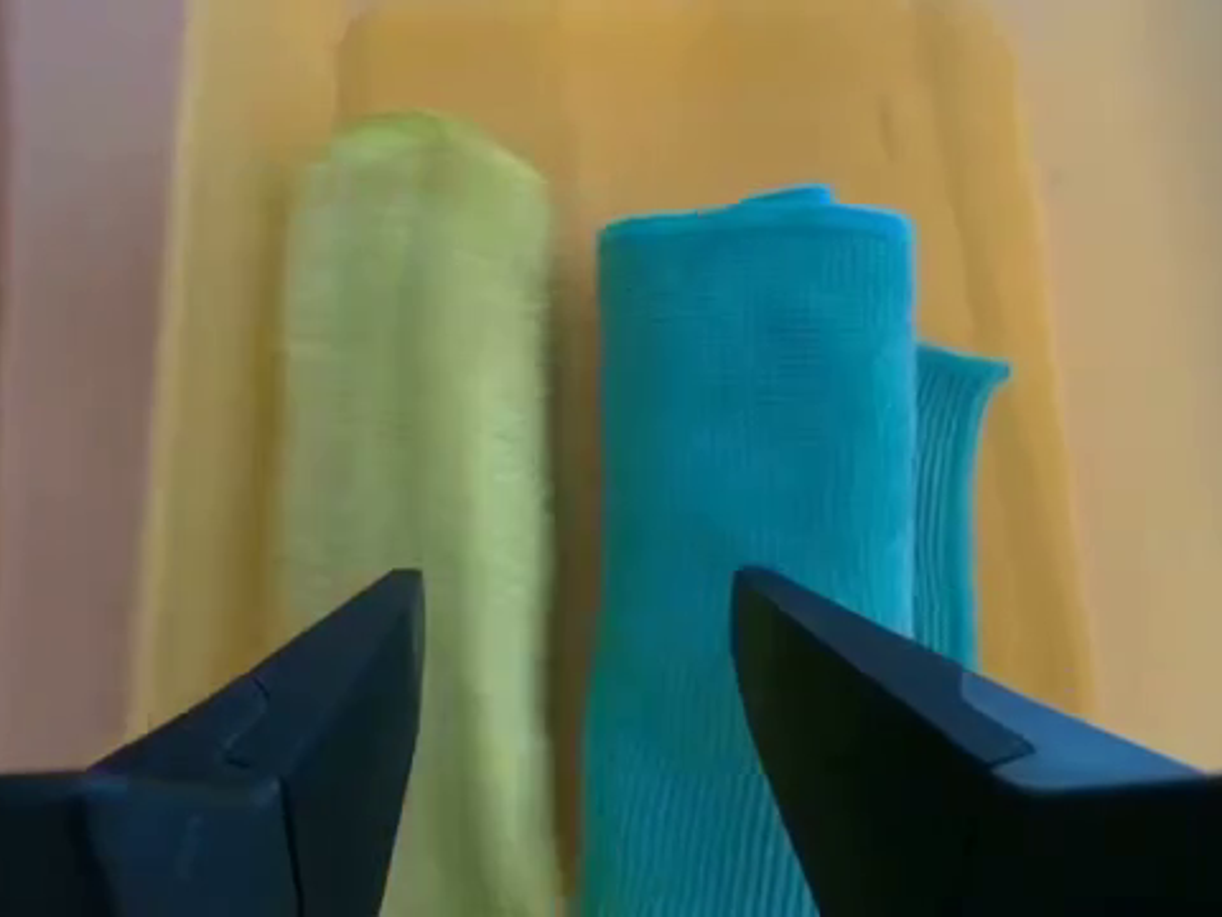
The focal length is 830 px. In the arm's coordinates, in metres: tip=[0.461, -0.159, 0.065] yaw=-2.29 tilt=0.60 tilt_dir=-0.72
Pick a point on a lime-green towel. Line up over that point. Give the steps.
Lime-green towel: at (418, 492)
Going straight down, the gripper lands at: (552, 620)
Gap right in the image ≈ -0.023 m
Gap up in the image ≈ 0.021 m
Image right, in the arm's axes = (cos(yaw), sin(yaw)) = (cos(-2.29), sin(-2.29)) = (-0.659, -0.752)
Image up, in the arm's axes = (-sin(yaw), cos(yaw)) = (0.752, -0.659)
Move = gap right · image right + gap up · image up = -0.023 · (-0.659, -0.752) + 0.021 · (0.752, -0.659) = (0.031, 0.003) m
New position = tip + move = (0.461, -0.159) + (0.031, 0.003) = (0.492, -0.156) m
Distance to move = √(0.031² + 0.003²) = 0.031 m
Lined up already (within 0.02 m)? 0.031 ≥ 0.02, so no
